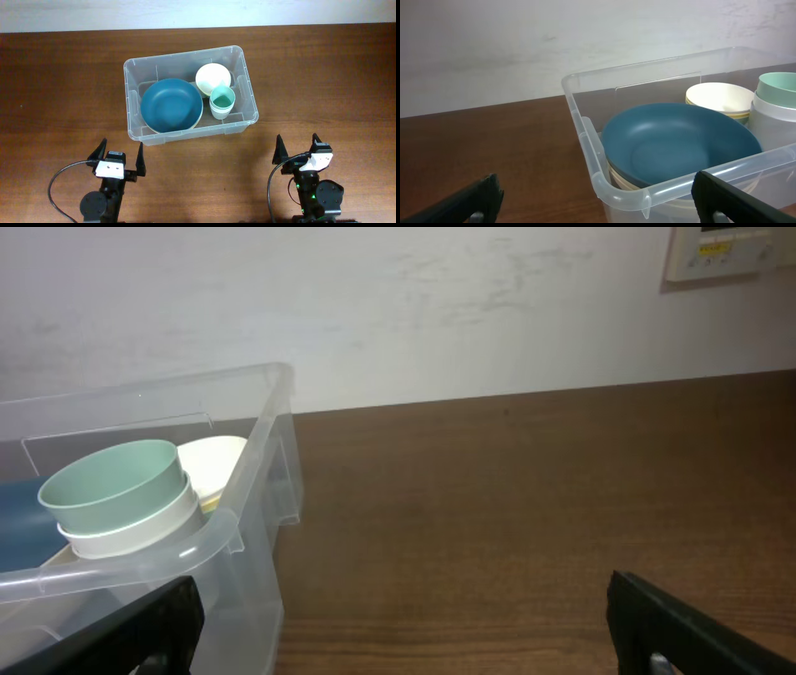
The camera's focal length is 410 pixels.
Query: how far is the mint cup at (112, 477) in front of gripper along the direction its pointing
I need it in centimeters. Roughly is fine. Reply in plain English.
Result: About 17 centimetres along the axis.
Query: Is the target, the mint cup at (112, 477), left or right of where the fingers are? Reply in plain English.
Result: The answer is left.
